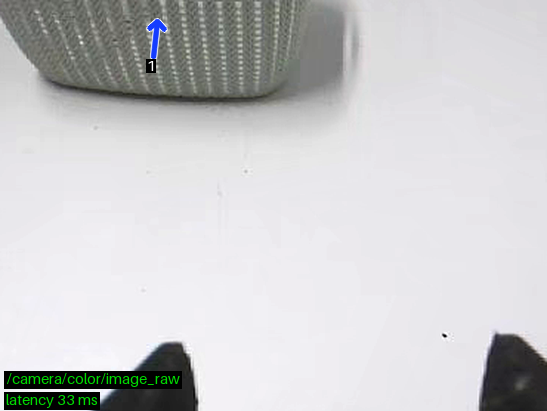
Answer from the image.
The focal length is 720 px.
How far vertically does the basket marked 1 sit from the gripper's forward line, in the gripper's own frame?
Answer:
15 millimetres up
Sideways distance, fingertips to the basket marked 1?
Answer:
102 millimetres to the left
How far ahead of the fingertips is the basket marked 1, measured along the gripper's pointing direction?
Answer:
347 millimetres
